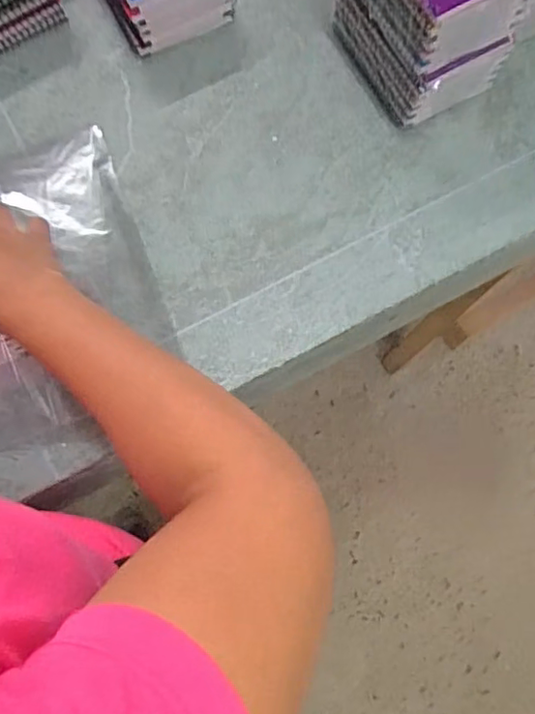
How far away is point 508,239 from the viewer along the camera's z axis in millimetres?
509

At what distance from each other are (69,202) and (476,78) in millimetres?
369

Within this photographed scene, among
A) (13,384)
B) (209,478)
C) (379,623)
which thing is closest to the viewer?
(209,478)

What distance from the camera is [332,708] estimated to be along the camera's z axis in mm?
1167

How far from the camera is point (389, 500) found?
1.267m

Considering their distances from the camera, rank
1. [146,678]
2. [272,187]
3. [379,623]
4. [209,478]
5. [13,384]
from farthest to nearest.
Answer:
[379,623], [272,187], [13,384], [209,478], [146,678]

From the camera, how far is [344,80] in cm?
55.8

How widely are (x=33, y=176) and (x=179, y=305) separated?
18.5 cm

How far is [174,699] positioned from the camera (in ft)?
0.486

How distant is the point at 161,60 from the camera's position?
1.960 ft

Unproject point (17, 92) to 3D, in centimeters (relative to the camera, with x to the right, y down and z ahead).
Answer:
(-23.7, -24.9, 58.6)

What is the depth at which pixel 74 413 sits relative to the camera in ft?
1.577

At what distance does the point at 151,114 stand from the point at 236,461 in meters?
0.419

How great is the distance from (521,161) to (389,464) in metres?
0.874

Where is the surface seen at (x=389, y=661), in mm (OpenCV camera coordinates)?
(253, 633, 1185)

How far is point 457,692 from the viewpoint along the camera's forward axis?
3.812ft

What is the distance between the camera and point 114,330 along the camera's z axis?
13.38 inches

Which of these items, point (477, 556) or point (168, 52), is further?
point (477, 556)

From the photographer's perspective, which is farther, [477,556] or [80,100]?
[477,556]

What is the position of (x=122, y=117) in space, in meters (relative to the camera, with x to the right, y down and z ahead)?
(-0.133, -0.218, 0.564)

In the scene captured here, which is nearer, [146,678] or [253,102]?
[146,678]

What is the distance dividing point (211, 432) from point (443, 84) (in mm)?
393

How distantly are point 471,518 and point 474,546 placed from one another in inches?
2.31
